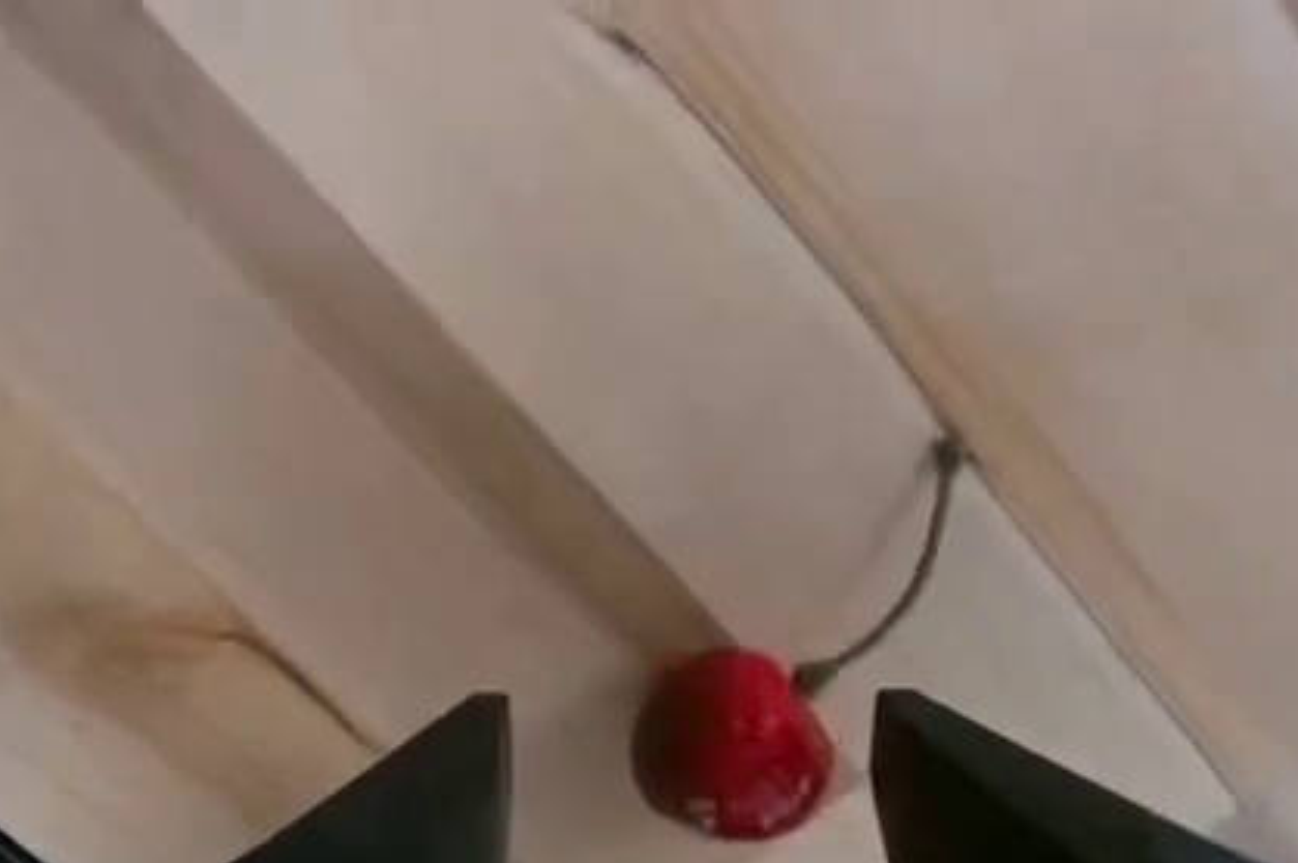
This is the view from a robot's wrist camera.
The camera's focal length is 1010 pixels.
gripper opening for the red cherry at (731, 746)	2.4 centimetres
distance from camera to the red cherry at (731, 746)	11.8 centimetres
